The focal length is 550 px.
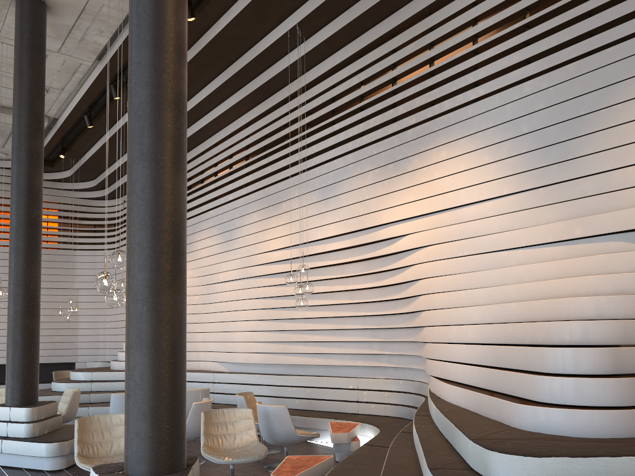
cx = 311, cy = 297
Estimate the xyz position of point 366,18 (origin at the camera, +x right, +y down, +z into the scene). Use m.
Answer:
(0.68, -3.42, 6.72)

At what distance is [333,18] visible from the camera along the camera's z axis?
701 cm

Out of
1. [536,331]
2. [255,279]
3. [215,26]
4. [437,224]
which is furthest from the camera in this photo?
[255,279]

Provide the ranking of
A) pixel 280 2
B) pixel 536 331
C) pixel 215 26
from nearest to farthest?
pixel 536 331, pixel 280 2, pixel 215 26

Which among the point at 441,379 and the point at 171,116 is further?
the point at 441,379

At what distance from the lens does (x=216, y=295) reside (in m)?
10.1

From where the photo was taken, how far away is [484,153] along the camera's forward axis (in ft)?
18.2

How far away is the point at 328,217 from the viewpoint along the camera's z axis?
752cm

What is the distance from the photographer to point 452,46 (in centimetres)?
602

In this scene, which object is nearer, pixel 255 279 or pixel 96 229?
pixel 255 279

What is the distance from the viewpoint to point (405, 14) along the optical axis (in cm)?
643

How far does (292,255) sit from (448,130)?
3134 mm

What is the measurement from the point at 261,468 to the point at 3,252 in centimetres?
1122

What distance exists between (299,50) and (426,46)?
2.03 m

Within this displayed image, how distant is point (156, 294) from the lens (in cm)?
334

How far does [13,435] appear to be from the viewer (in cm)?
659

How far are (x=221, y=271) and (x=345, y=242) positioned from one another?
3.34 metres

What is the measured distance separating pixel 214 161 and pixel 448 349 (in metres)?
6.77

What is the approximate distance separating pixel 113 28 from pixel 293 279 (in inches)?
181

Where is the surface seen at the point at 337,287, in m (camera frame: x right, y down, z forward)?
(0.37, -0.13, 7.77)

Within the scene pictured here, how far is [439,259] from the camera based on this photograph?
596 centimetres

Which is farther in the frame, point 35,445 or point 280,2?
point 280,2

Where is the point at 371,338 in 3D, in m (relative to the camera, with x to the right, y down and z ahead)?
(0.85, 0.58, 7.69)
